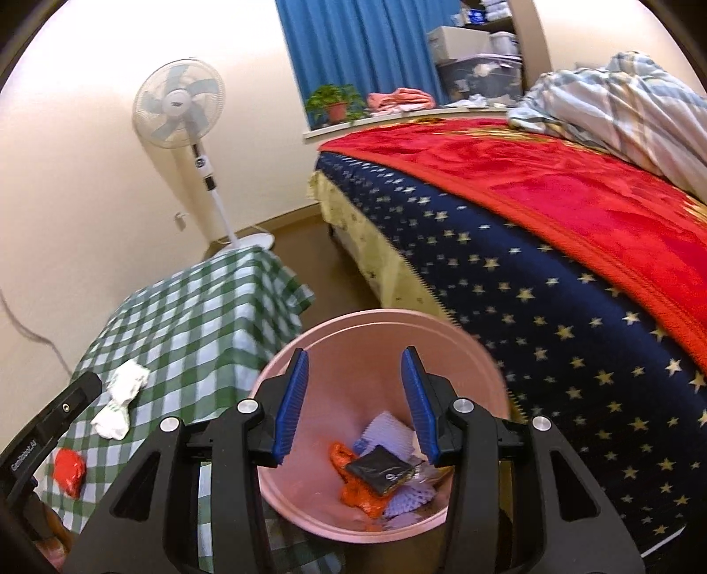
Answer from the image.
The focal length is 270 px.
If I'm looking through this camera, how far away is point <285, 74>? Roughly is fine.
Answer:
Roughly 1.09 m.
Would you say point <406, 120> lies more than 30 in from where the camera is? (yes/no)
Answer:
Yes.
